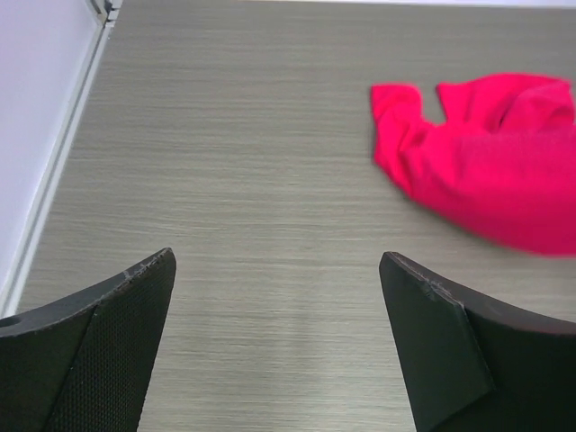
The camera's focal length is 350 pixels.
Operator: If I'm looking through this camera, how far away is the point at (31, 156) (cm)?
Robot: 49.8
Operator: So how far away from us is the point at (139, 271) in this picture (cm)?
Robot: 11.9
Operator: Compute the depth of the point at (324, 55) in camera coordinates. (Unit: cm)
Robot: 55.9
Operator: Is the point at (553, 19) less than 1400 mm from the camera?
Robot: yep
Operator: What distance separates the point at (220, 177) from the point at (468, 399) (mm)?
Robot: 426
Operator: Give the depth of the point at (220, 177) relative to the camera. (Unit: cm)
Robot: 47.5
